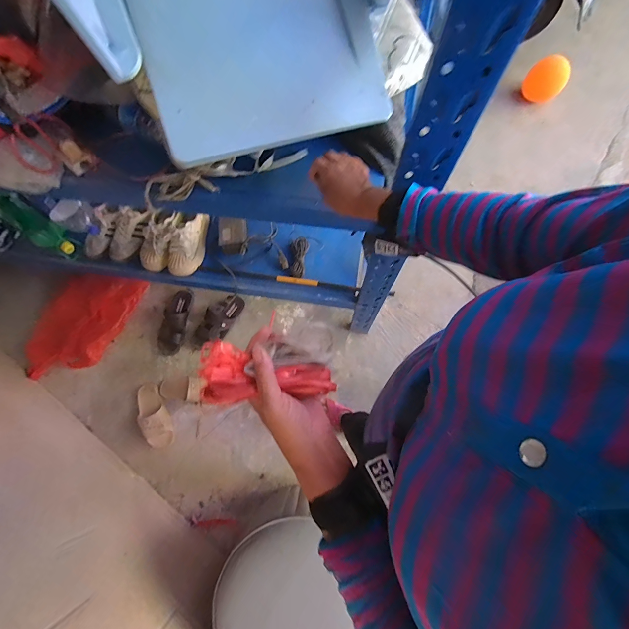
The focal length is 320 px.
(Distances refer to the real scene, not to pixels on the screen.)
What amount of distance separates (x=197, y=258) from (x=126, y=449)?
774 mm

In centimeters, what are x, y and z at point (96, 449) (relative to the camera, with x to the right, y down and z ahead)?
(-77.0, 47.9, 114.2)

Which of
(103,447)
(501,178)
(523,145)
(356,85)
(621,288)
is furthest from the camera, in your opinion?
(523,145)

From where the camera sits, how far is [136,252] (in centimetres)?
105.3

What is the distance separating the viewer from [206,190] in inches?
23.84

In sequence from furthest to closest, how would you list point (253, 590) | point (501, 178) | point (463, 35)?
point (501, 178) → point (253, 590) → point (463, 35)

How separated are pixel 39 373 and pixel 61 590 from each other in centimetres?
92.0

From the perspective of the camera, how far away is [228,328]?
1.294 m

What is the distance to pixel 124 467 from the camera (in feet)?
3.769

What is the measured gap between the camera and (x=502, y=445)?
0.599 feet

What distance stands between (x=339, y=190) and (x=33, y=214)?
1.130 m

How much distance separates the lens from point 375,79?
501 millimetres

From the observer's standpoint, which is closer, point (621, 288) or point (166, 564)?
point (621, 288)

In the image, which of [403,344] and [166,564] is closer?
[166,564]

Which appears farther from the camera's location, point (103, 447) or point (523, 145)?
point (523, 145)

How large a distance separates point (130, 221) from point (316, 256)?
621 millimetres

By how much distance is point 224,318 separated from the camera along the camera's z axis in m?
1.296

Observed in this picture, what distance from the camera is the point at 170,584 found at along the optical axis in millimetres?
846

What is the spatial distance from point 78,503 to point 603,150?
2690mm

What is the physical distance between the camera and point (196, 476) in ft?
3.879

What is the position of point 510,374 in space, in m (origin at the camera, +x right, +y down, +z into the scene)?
(0.120, 0.037, 0.197)

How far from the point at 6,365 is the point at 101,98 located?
1.206 m

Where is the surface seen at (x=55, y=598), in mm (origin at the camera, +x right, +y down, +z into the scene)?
(-486, 534, 608)
